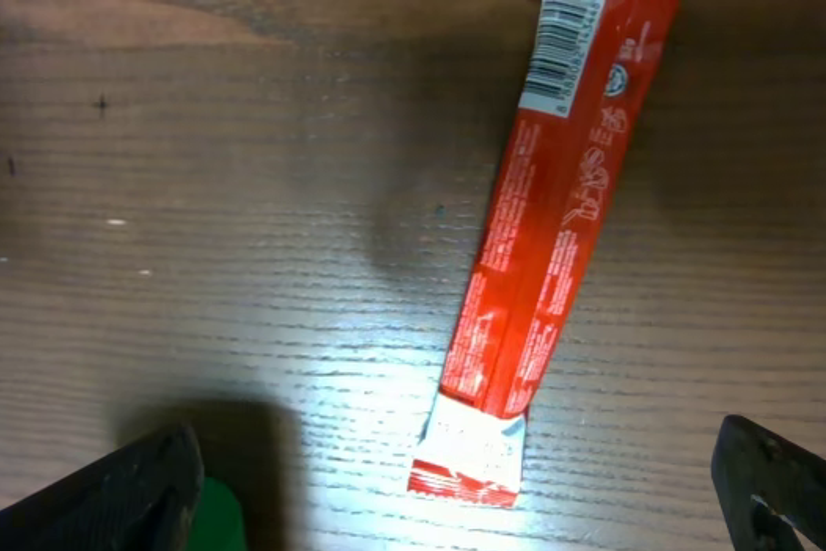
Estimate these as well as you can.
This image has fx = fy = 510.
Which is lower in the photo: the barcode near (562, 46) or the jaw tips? The jaw tips are lower in the photo.
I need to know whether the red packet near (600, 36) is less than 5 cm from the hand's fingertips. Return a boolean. false
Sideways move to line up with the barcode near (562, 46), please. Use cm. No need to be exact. It's 3 cm to the right.
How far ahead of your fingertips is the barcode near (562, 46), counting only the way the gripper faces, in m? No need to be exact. 0.07 m in the pointing direction.
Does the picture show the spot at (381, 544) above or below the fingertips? In the picture, the spot at (381, 544) is below the fingertips.
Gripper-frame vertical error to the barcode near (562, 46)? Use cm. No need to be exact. The gripper should go 7 cm up.
